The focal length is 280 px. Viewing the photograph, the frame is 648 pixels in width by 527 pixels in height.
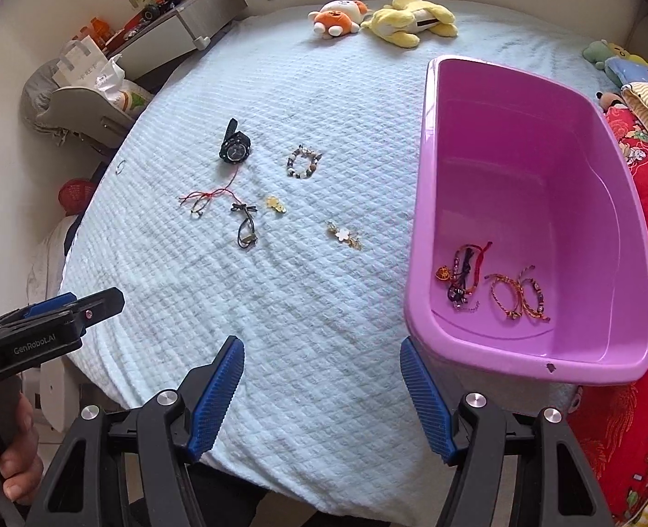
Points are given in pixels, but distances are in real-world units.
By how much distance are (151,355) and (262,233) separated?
0.301 m

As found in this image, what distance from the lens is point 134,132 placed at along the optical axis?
0.739 meters

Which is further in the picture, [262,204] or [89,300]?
[262,204]

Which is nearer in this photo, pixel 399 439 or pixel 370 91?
pixel 399 439

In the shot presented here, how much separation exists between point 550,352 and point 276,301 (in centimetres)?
39.6

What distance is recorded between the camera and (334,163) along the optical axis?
1.516ft

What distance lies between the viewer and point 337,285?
1.261ft

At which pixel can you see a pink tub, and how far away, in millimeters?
(537, 200), 353 millimeters

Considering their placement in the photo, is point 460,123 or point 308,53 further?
point 308,53

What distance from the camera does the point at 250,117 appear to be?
570 mm

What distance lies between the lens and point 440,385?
0.268ft

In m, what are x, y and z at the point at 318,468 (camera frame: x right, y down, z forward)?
(-0.006, 0.265, 0.298)

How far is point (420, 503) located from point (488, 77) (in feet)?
1.817

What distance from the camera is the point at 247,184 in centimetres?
49.9

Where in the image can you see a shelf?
[173,21]

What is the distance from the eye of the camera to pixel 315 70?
0.587 m

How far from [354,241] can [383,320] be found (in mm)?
122

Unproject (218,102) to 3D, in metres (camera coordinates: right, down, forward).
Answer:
(-0.284, -0.440, 0.642)

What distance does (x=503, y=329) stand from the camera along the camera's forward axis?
31.0 cm
